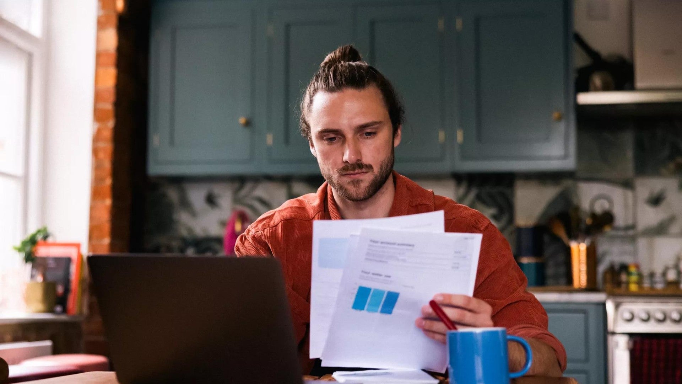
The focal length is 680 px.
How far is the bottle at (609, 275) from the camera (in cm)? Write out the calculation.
Edge pixels: (611, 262), (611, 291)
True size ≈ 13.8 cm
Size in the image = 291 - 262 = 29 px
Depth = focal length * true size / size in the image = 680 * 13.8 / 29 = 323.6 cm
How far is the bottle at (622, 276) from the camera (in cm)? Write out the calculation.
Edge pixels: (622, 263), (622, 290)
True size ≈ 12.9 cm
Size in the image = 290 - 263 = 27 px
Depth = focal length * true size / size in the image = 680 * 12.9 / 27 = 324.9 cm
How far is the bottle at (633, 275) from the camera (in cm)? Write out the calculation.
Edge pixels: (634, 263), (634, 292)
True size ≈ 13.7 cm
Size in the image = 292 - 263 = 29 px
Depth = focal length * true size / size in the image = 680 * 13.7 / 29 = 321.2 cm
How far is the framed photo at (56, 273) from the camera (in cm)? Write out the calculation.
Edge pixels: (67, 242), (67, 314)
True size ≈ 31.5 cm
Size in the image = 314 - 242 = 72 px
Depth = focal length * true size / size in the image = 680 * 31.5 / 72 = 297.5 cm
